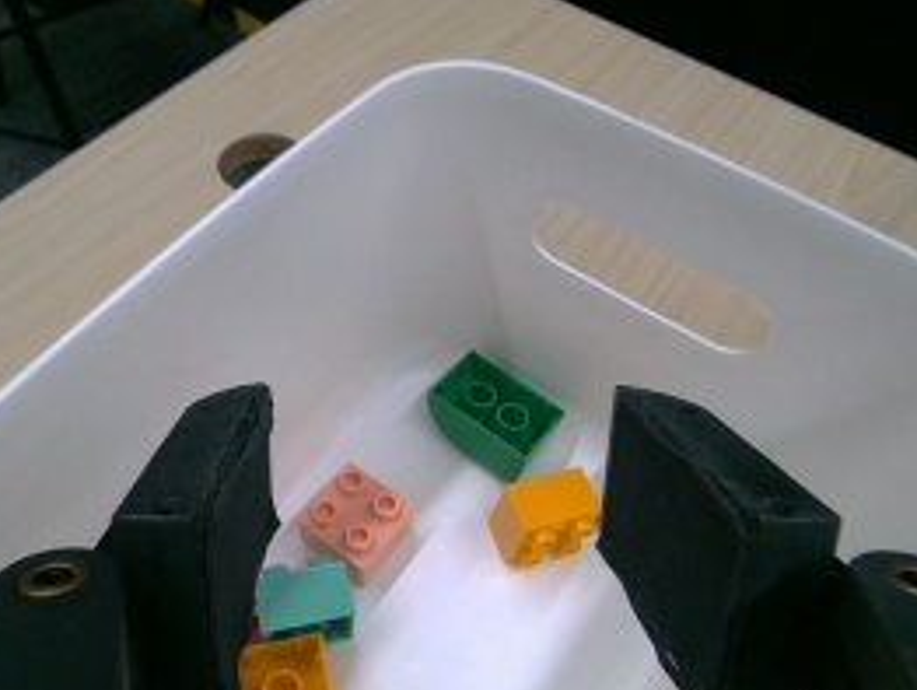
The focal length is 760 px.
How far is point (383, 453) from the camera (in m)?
0.317
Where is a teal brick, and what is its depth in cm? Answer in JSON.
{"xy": [309, 604], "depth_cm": 25.2}
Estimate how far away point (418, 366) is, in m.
0.329
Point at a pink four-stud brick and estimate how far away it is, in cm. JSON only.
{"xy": [358, 520], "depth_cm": 28.0}
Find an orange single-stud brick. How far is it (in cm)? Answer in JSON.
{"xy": [285, 688], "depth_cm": 24.8}
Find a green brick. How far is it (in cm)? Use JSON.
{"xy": [495, 408], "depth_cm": 31.1}
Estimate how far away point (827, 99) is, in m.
0.653
